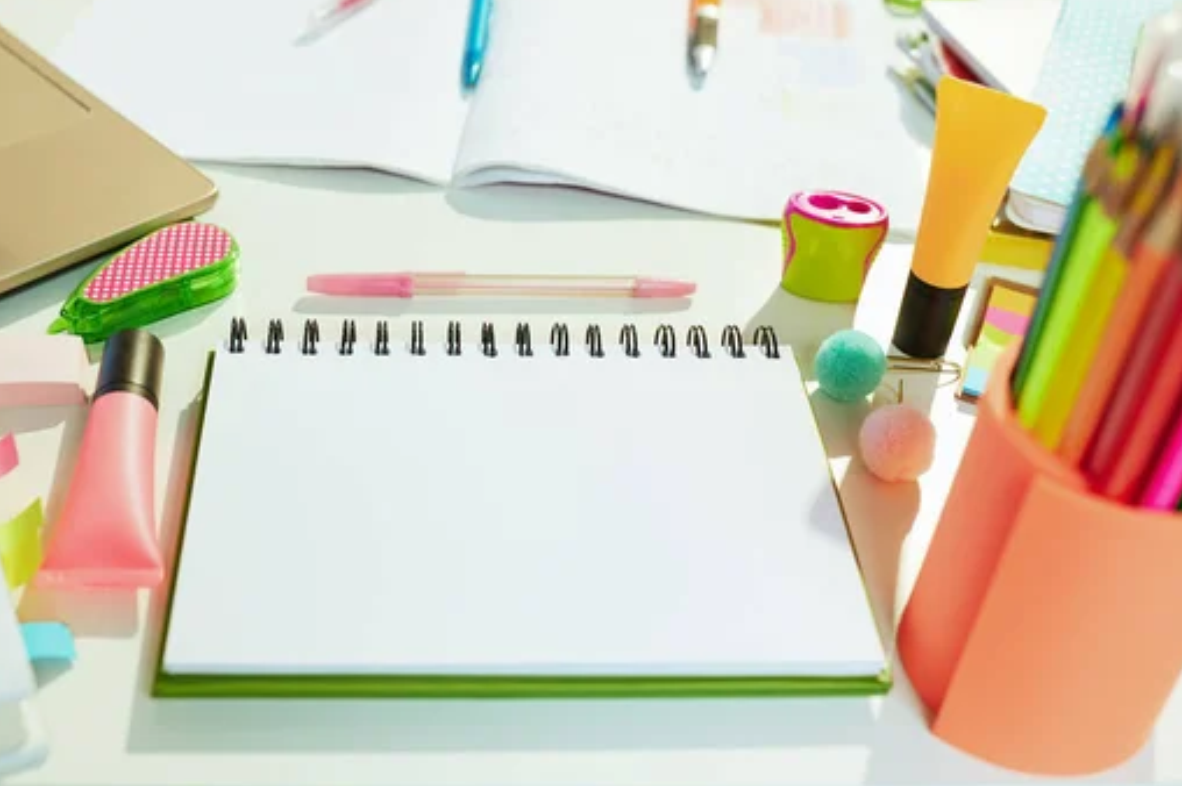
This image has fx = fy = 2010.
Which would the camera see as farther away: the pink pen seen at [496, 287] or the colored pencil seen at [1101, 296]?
the pink pen
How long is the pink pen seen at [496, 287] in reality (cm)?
15.2 centimetres
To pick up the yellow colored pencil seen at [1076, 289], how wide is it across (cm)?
0.8 centimetres
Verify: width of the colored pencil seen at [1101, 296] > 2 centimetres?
no
